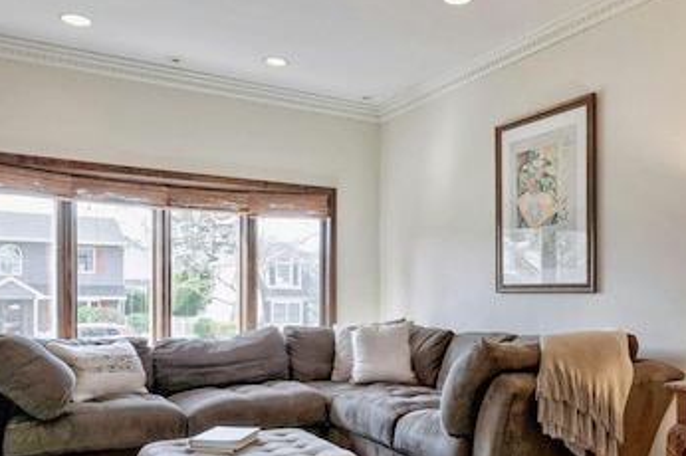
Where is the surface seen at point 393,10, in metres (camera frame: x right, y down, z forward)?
(0.30, -1.22, 3.80)

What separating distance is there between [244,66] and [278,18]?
95cm

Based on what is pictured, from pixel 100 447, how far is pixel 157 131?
97.2 inches

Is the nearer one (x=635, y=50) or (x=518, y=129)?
(x=635, y=50)

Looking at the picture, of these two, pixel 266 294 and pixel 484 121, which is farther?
pixel 266 294

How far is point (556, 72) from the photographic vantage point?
3.86m

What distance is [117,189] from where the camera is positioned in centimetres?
488

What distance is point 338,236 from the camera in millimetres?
5591

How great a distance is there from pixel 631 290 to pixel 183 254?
330 cm

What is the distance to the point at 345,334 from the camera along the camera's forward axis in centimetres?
468

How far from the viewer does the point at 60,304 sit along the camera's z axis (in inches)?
185

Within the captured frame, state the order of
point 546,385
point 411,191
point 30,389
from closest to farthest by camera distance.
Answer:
point 546,385 < point 30,389 < point 411,191

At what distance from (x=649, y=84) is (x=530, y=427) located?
1900 millimetres

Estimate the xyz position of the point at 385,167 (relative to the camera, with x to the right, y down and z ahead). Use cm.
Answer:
(39, -51, 572)

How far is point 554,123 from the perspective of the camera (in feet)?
12.6

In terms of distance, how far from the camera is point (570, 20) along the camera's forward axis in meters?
3.71

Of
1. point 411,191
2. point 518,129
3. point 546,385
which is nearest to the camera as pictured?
point 546,385

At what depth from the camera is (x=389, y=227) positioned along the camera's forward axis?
5.60 meters

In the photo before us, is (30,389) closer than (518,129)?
Yes

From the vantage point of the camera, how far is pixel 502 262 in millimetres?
4196

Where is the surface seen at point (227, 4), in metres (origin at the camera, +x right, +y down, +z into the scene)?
(-0.62, -1.22, 3.86)

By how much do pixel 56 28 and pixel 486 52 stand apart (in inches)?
105

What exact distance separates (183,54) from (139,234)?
4.35 ft
